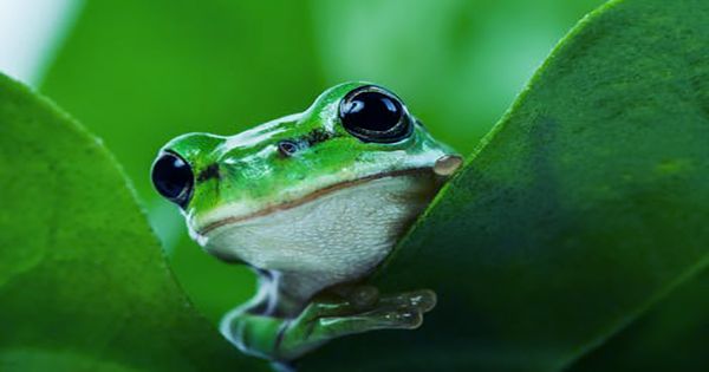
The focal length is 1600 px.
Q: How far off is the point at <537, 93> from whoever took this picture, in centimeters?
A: about 7.8 centimeters
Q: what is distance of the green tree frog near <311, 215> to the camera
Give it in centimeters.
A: about 9.9 centimeters
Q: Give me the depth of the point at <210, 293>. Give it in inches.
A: about 4.7 inches
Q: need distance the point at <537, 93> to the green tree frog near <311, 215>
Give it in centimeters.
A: about 2.5 centimeters
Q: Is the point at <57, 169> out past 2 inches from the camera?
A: yes
